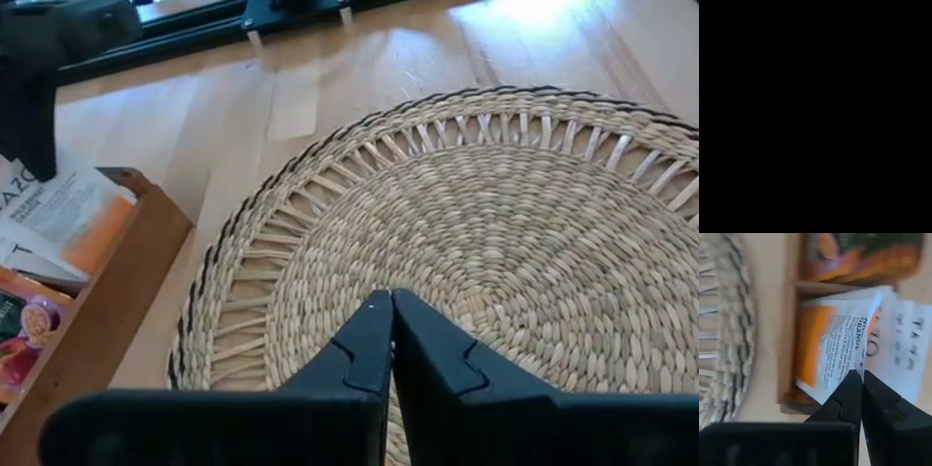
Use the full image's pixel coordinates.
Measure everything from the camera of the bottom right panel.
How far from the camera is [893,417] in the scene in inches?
2.39

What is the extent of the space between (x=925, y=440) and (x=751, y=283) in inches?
7.12

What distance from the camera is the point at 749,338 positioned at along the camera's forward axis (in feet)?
0.614

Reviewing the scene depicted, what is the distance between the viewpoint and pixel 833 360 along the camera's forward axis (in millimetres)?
122

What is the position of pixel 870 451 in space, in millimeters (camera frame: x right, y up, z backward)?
(22, -41, -82)

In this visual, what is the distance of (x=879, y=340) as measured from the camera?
0.122 meters

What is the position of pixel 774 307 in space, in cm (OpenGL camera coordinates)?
(-3.6, 3.7, -18.8)

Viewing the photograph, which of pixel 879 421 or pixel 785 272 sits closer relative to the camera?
pixel 879 421

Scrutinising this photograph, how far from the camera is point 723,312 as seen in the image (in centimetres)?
18.6

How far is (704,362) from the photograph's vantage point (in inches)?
7.36

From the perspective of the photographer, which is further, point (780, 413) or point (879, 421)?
point (780, 413)

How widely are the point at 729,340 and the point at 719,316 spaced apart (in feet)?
0.074

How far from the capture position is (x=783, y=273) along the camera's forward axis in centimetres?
18.6

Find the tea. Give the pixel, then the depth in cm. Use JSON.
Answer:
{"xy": [836, 343], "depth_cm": 12.4}

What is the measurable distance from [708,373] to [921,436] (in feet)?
0.605

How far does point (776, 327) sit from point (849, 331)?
9.0 cm

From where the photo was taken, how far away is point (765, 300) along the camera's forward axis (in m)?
0.187

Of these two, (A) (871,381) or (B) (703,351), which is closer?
(A) (871,381)
